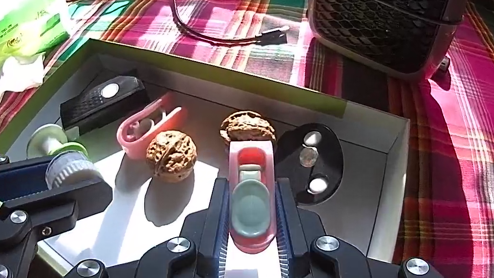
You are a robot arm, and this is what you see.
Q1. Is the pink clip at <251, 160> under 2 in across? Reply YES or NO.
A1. YES

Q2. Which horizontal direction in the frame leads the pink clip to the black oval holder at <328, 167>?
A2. Right

